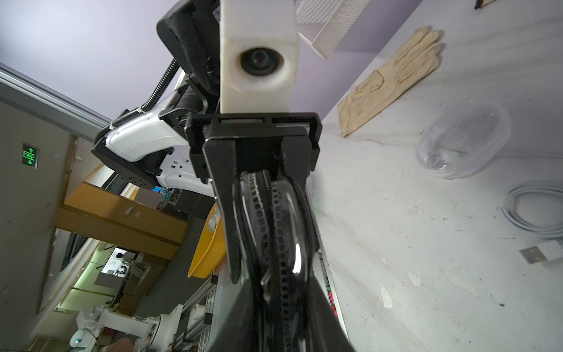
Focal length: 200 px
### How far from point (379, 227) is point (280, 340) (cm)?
31.0

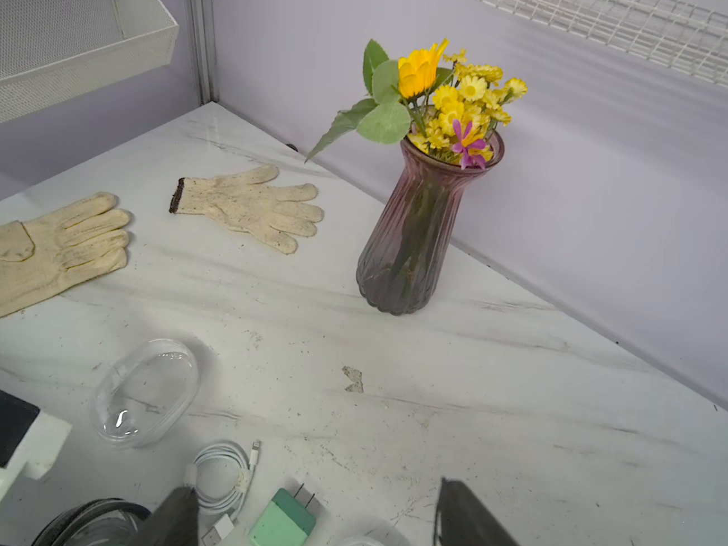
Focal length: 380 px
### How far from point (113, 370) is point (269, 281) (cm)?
20.5

